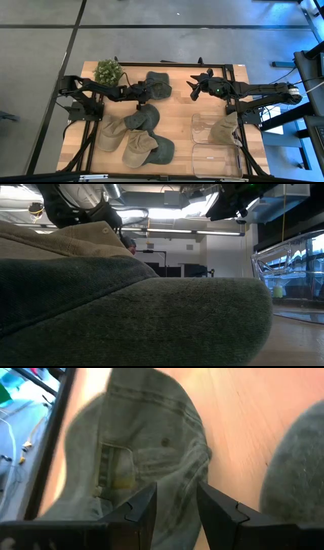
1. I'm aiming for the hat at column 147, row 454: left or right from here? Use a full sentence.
With the gripper as reference, the hat at column 147, row 454 sits to the left.
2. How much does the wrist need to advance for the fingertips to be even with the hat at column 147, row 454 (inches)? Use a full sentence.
For the fingertips to be even with the hat at column 147, row 454, the arm must advance 3.1 inches.
